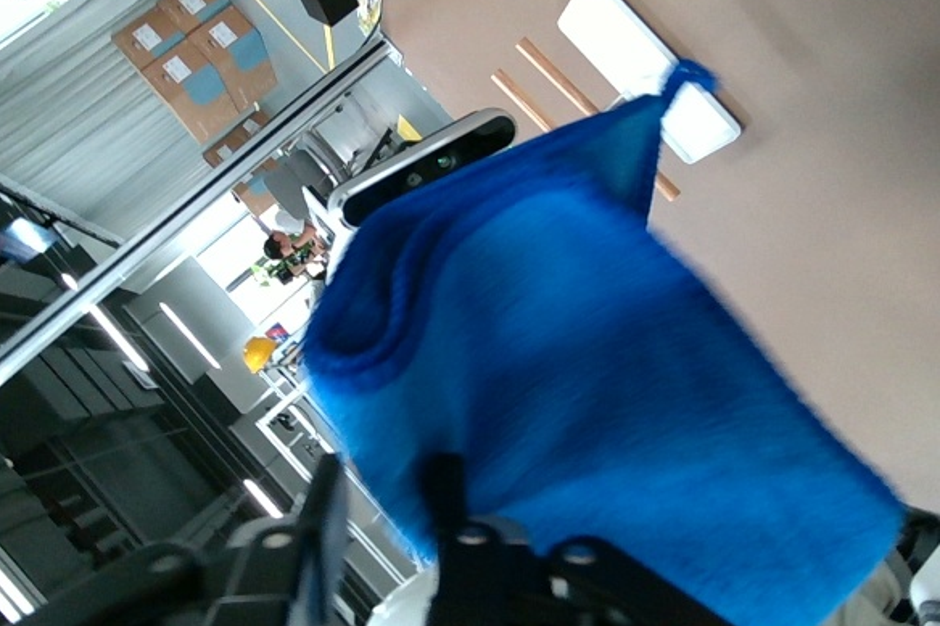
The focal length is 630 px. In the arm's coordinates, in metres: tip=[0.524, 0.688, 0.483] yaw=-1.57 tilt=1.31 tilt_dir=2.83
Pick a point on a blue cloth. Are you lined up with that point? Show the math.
Blue cloth: at (609, 407)
Going straight down, the gripper lands at: (650, 242)
Error right in the picture ~ 0.023 m (as if seen from straight overhead; perspective puts the point's pixel left of the landing spot)
Error up in the picture ~ 0.009 m (as if seen from straight overhead; perspective puts the point's pixel below the landing spot)
Picture right, in the arm's axes = (cos(yaw), sin(yaw)) = (cos(-1.57), sin(-1.57)) = (0.001, -1.000)
Picture up, in the arm's axes = (-sin(yaw), cos(yaw)) = (1.000, 0.001)
Move = error right * picture right + error up * picture up = 0.023 * (0.001, -1.000) + 0.009 * (1.000, 0.001) = (0.009, -0.023) m
Goal = tip + move = (0.524, 0.688) + (0.009, -0.023) = (0.533, 0.665) m
Distance to move = sqrt(0.009**2 + (-0.023)**2) = 0.025 m
Lined up (within 0.02 m)? 0.025 >= 0.02, so no
